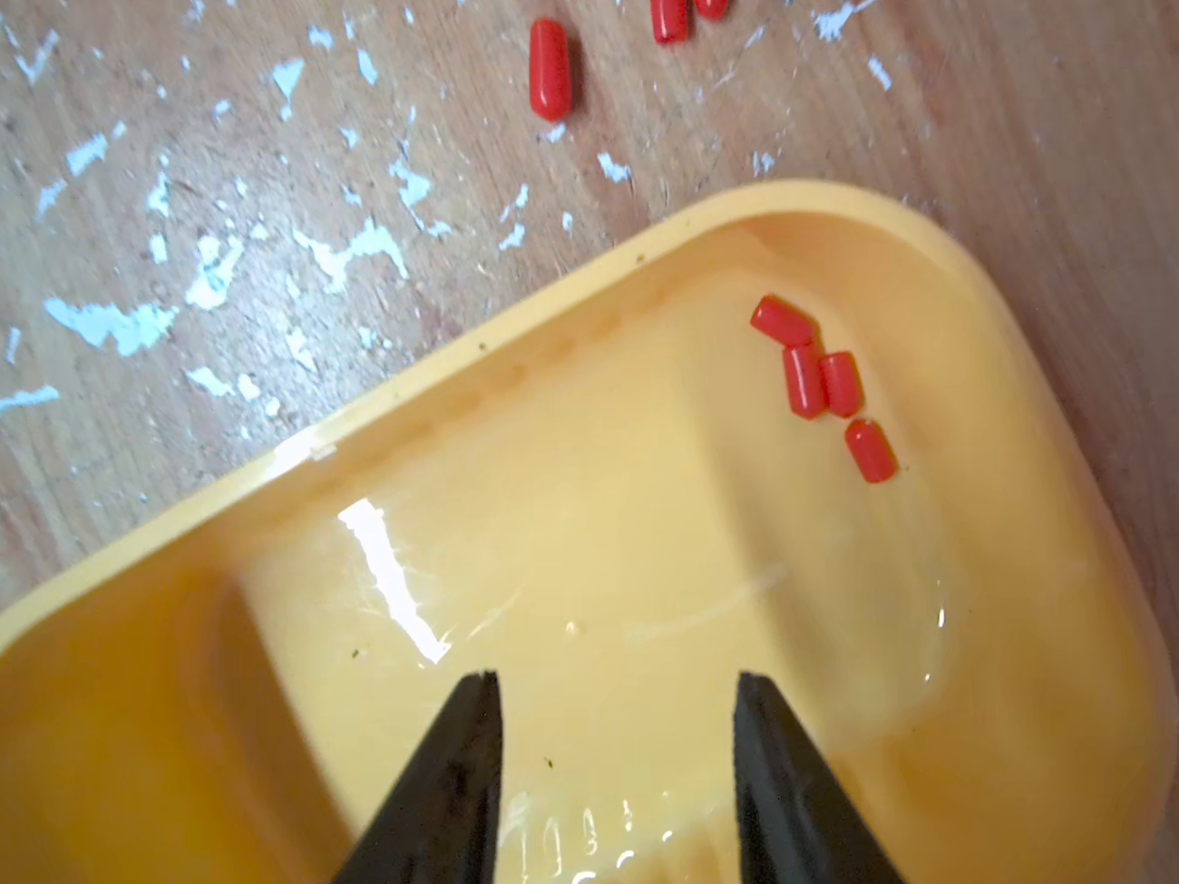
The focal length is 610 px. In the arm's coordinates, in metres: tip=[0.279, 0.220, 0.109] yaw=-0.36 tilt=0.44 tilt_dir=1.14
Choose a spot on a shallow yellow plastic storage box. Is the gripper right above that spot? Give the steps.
Shallow yellow plastic storage box: at (574, 510)
Spot straight below the gripper: (628, 537)
Error right in the image ≈ -0.017 m
Error up in the image ≈ 0.008 m
Image right, in the arm's axes = (cos(yaw), sin(yaw)) = (cos(-0.36), sin(-0.36)) = (0.936, -0.352)
Image up, in the arm's axes = (-sin(yaw), cos(yaw)) = (0.352, 0.936)
Move = error right × image right + error up × image up = -0.017 × (0.936, -0.352) + 0.008 × (0.352, 0.936) = (-0.013, 0.013) m
Target = tip + move = (0.279, 0.220) + (-0.013, 0.013) = (0.266, 0.233) m
Distance to move = √((-0.013)² + 0.013²) = 0.018 m
Lined up (within 0.02 m)? 0.018 < 0.02, so yes
